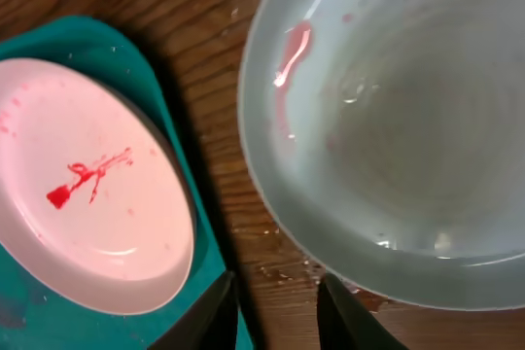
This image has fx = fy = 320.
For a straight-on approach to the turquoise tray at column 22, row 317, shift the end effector 267 mm to the left and 202 mm down.
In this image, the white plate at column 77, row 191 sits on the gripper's left.
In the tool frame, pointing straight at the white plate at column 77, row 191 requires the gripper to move down.
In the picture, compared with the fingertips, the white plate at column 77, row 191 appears higher.
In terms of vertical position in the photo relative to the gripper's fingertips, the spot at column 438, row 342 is further down.
